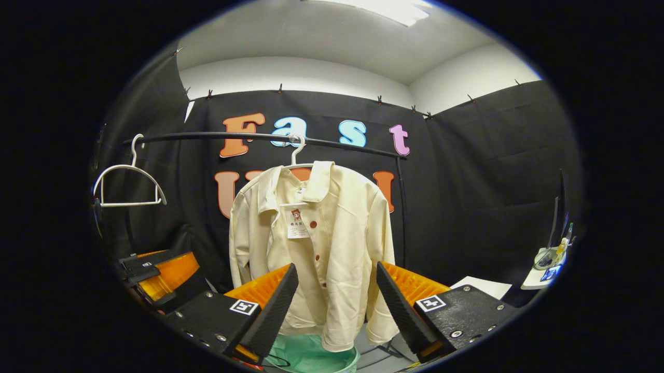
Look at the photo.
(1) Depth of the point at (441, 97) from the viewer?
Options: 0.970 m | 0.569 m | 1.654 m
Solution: 1.654 m
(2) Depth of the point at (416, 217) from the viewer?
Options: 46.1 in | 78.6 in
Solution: 46.1 in
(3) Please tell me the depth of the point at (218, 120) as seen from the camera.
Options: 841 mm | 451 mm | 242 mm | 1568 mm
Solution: 841 mm
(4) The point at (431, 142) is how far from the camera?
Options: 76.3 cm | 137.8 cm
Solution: 137.8 cm
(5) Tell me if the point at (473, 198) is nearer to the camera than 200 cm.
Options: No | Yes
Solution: Yes
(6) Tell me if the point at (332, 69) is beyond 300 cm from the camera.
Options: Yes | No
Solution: No
